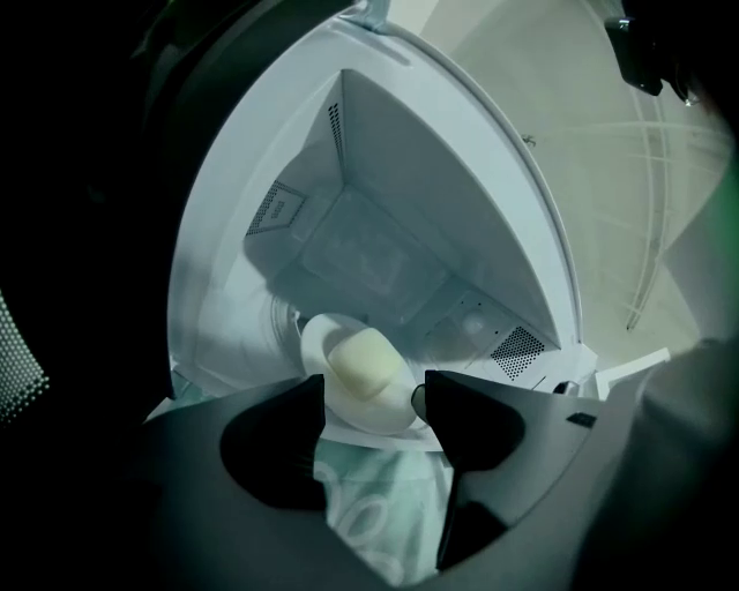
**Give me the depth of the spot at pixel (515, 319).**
0.193 m

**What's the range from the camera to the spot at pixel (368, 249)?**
0.323 m

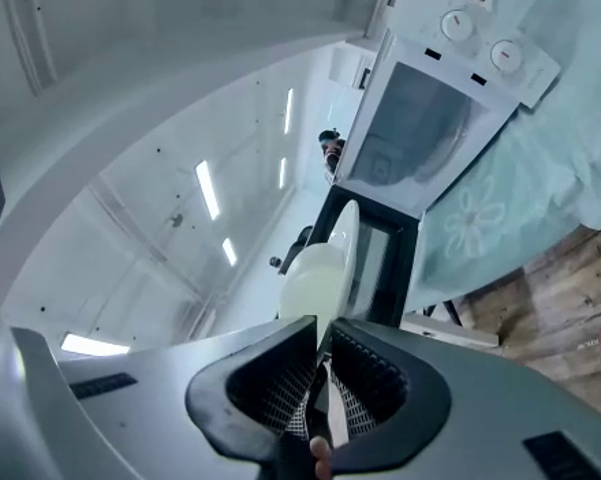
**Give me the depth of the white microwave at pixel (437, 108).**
0.249 m

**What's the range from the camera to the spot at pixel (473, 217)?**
0.271 m

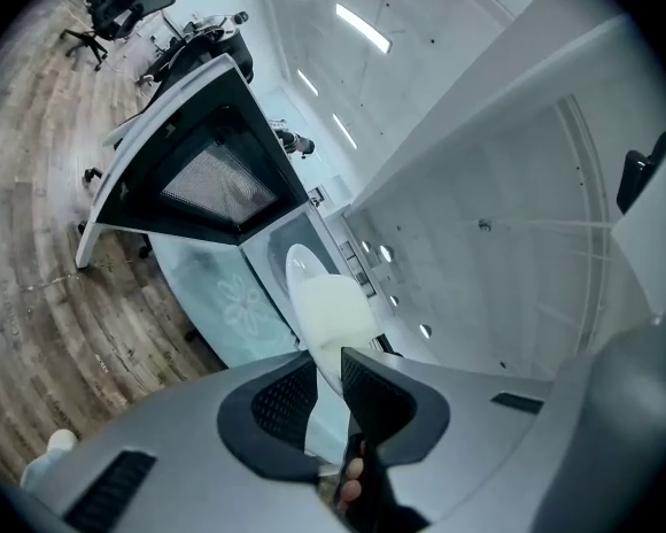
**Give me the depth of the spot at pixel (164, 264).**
0.277 m

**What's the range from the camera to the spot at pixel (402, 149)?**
1.617 m

